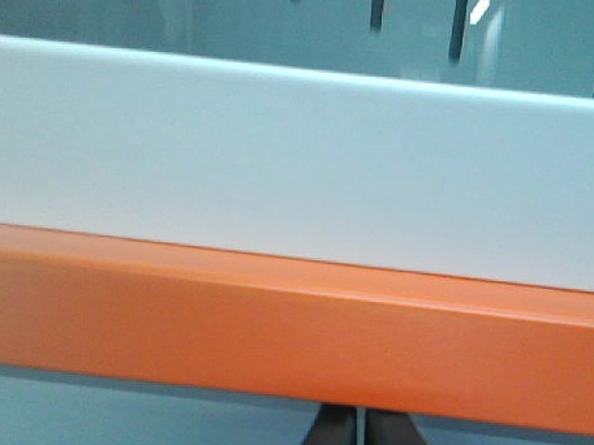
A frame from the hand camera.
Input: What translation, sideways and vertical only, points the jaws at the bar located at 361,336? Spell it out.
Output: Zero millimetres to the left, twenty-three millimetres up.
Input: Checking: how far is the bar located at 361,336 from my camera right now? Spell it out.
Output: One hundred ten millimetres.
